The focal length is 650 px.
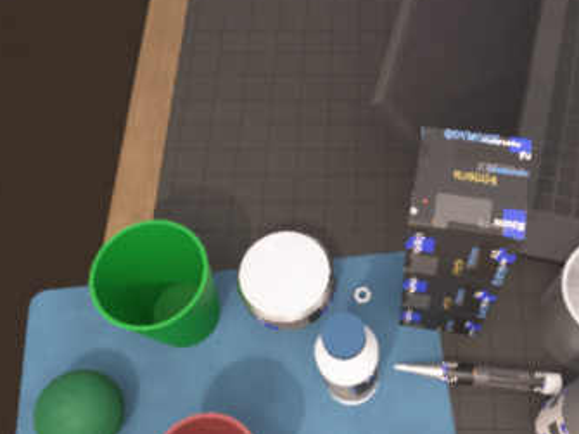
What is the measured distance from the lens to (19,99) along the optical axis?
1.054 metres

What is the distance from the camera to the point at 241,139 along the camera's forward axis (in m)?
0.674

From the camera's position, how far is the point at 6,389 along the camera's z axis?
100.8 centimetres

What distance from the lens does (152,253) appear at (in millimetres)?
561

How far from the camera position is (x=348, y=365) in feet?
1.457

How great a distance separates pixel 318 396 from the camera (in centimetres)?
55.2

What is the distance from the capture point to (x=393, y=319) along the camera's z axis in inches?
22.52

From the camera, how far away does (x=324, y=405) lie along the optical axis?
21.58 inches

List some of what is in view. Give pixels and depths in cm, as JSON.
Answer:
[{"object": "cup", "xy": [156, 284], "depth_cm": 59.3}, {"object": "can", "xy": [286, 279], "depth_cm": 56.4}]
